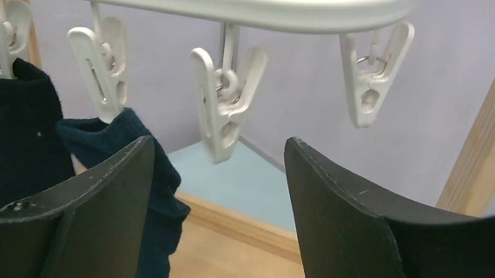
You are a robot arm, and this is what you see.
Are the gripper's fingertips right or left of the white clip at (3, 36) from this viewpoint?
Right.
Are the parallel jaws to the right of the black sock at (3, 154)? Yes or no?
Yes.
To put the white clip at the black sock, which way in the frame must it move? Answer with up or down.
Down.
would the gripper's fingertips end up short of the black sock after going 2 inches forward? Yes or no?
No.
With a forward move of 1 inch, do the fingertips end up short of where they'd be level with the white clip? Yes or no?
Yes.
